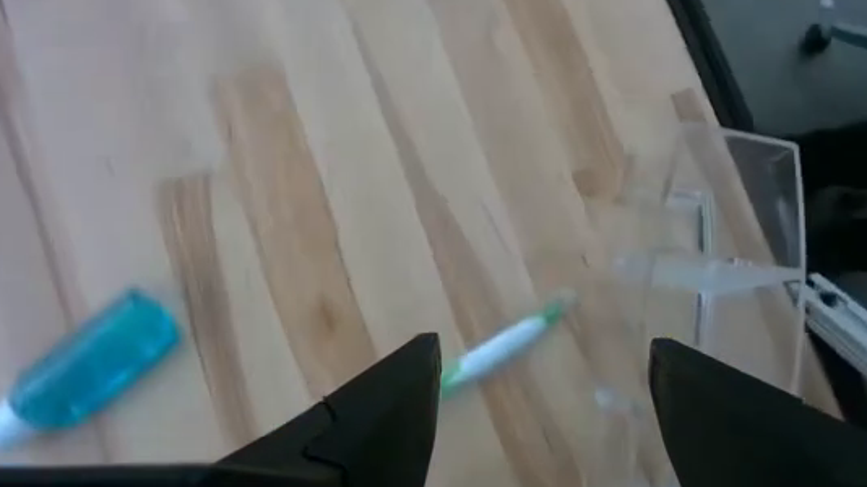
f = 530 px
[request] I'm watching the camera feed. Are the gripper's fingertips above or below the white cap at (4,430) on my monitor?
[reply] above
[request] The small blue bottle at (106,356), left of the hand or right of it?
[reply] left
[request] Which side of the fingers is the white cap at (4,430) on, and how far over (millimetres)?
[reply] left by 244 mm
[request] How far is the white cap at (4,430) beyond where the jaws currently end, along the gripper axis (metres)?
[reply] 0.108 m
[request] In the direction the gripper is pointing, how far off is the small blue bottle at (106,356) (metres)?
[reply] 0.126 m
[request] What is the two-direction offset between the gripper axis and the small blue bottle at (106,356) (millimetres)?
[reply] left by 201 mm, down by 72 mm
